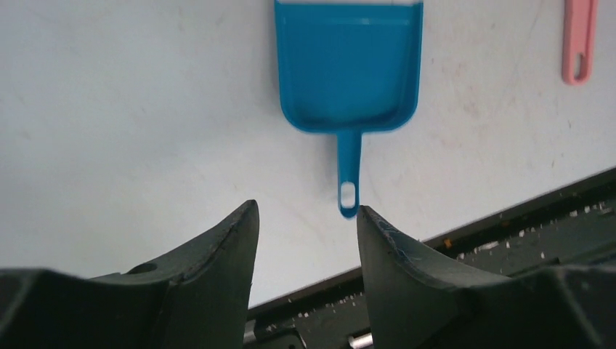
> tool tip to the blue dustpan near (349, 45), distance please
Roughly 18.7 cm.
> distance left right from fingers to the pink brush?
Right by 24.2 cm.
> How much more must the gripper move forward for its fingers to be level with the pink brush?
Roughly 19.5 cm.
